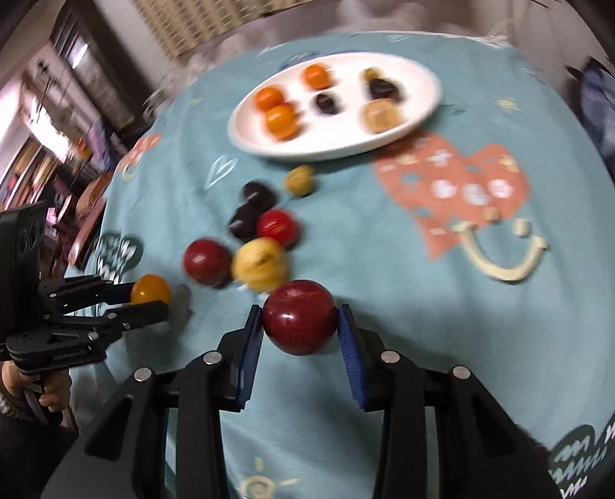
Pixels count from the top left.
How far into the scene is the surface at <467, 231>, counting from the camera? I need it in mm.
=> From the lens, the surface at <467, 231> is about 151 mm away.
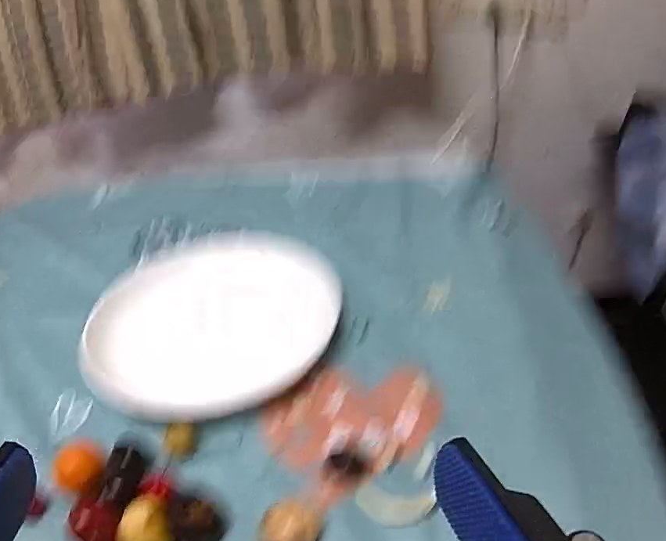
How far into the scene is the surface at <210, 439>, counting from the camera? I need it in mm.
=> From the lens, the surface at <210, 439> is about 358 mm away.
